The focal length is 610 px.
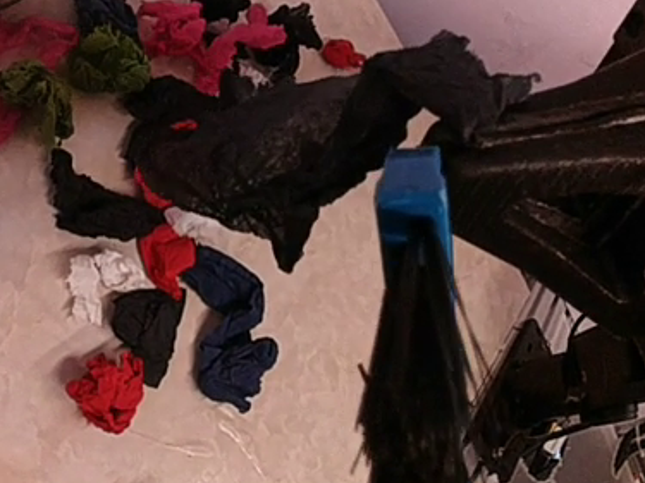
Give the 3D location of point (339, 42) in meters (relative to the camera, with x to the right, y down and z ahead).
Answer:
(0.015, -0.177, 0.520)

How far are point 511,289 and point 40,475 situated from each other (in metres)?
0.524

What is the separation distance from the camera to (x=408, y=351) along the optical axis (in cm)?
8.0

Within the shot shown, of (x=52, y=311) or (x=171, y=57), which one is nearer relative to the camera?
(x=52, y=311)

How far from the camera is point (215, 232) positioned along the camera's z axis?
0.370m

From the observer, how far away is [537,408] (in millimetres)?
531

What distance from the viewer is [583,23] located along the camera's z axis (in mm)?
581

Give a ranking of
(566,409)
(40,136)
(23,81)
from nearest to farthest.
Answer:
(23,81)
(40,136)
(566,409)

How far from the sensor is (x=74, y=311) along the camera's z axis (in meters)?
0.284

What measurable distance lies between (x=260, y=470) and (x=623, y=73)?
299 millimetres

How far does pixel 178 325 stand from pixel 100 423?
0.079 meters

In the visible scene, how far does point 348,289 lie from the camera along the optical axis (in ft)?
1.456

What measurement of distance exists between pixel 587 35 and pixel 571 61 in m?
0.034

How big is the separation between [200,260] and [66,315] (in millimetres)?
87

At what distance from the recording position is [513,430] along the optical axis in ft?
1.726

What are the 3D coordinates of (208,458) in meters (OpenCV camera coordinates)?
(-0.063, 0.119, 0.316)

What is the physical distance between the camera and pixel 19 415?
24.9cm

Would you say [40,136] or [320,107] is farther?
[40,136]

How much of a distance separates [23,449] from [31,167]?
14.2 centimetres

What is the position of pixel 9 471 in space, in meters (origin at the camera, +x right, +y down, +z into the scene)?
(-0.142, 0.104, 0.236)

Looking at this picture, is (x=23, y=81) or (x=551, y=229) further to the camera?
(x=23, y=81)

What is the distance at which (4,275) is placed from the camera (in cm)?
26.5

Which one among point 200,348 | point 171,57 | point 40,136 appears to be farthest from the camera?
point 171,57
